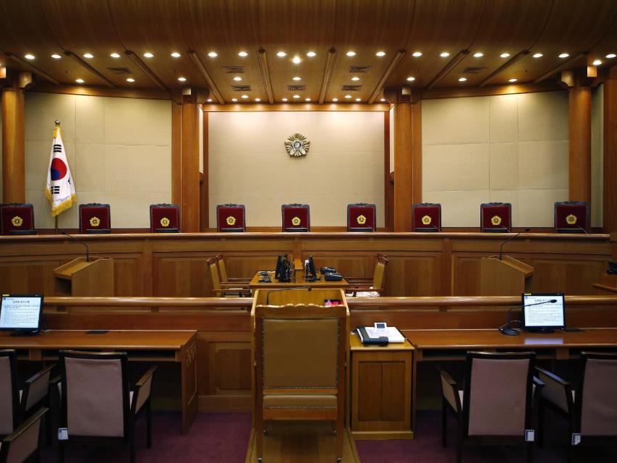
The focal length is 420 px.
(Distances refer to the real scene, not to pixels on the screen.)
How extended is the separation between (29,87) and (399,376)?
8.29 metres

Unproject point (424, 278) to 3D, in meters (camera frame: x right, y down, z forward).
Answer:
(1.62, 0.66, 5.88)

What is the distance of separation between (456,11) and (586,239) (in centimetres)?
332

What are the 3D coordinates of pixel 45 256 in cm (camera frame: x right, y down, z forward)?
(-341, 32, 532)

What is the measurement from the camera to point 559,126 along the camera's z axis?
8.10m

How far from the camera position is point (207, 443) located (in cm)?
259

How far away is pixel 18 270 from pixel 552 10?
7613mm

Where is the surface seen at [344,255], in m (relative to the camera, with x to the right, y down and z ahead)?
(0.51, 0.34, 5.95)

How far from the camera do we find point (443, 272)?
584cm

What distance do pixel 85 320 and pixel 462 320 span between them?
8.96ft

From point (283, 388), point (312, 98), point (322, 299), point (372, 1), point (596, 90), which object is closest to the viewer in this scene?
point (283, 388)

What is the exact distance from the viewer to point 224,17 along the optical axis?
18.0 feet

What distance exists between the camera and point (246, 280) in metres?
5.80

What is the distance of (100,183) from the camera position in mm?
8289

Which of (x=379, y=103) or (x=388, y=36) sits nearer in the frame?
(x=388, y=36)

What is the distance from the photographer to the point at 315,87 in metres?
8.34

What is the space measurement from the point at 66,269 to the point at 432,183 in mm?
6835

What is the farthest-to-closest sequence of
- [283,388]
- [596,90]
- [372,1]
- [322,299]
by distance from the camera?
[596,90], [372,1], [322,299], [283,388]

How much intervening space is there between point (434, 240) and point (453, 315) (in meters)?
2.97

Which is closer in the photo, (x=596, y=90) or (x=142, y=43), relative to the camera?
(x=142, y=43)

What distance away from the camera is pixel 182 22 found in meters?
5.54

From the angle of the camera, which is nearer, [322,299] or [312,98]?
[322,299]

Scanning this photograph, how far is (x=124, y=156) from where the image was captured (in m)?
8.38
